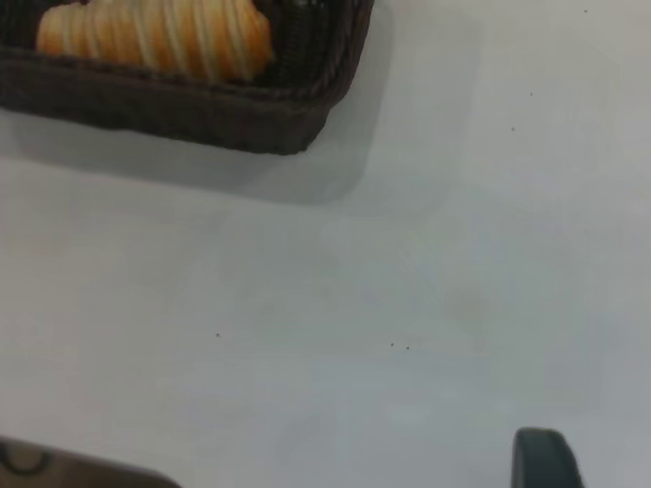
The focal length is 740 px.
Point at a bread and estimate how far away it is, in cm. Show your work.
Pixel: (158, 38)
Opposite edges: (37, 41), (270, 41)
Size in the image = 270 - 37 = 233 px
Physical size: about 15.5 cm
Distance = focal length * physical size / size in the image = 740 * 15.5 / 233 = 49.2 cm
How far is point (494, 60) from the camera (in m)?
0.569
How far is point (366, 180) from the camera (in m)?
0.517
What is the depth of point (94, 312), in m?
0.469
